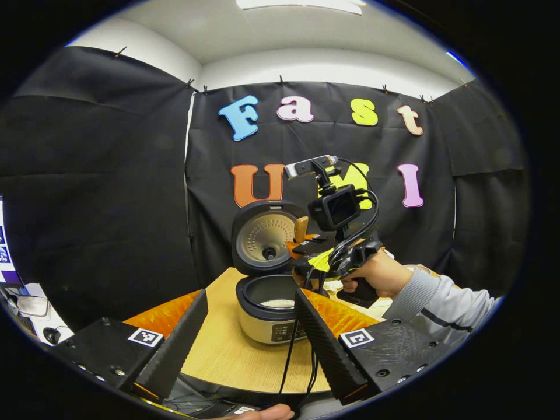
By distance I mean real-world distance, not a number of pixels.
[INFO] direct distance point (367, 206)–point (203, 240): 93.0 cm
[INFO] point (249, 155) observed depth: 97.1 cm
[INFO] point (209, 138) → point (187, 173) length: 26.9 cm
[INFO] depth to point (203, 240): 98.0 cm
